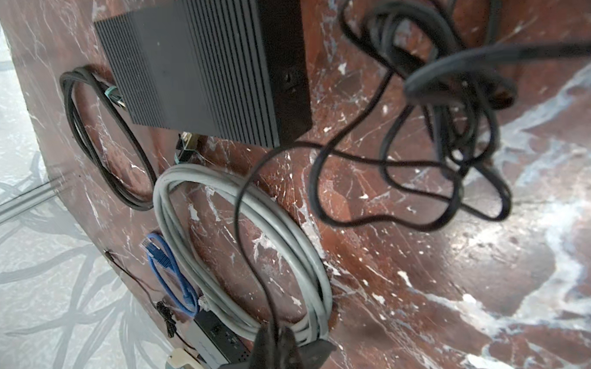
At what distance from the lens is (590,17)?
0.277 ft

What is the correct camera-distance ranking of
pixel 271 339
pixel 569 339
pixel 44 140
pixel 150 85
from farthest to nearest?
1. pixel 44 140
2. pixel 150 85
3. pixel 569 339
4. pixel 271 339

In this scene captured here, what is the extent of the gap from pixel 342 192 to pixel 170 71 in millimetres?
113

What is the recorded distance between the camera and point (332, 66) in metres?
0.131

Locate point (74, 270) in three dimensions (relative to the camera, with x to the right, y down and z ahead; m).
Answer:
(-0.556, 0.202, 0.697)

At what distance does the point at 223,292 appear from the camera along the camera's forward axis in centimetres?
31.3

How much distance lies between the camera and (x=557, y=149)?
0.103 meters

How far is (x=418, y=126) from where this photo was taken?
123mm

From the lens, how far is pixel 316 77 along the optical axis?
0.138m

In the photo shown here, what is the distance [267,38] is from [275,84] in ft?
0.058

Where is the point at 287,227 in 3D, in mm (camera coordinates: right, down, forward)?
(-6, 26, 192)

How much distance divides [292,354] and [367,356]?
0.173 m

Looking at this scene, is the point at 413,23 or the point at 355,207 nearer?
the point at 413,23

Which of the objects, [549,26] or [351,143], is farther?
[351,143]

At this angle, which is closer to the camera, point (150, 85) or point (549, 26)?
point (549, 26)

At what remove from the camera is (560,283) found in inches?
4.86

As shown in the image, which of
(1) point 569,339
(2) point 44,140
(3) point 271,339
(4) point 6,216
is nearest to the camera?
(3) point 271,339

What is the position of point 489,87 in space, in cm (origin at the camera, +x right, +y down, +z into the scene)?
(6.4, -3.0, 10.1)

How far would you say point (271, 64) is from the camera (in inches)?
4.64

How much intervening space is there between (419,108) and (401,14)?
35 millimetres

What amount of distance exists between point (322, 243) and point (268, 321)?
14.6cm

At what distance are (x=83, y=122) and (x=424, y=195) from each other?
391 millimetres

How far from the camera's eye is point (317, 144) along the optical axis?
156 mm
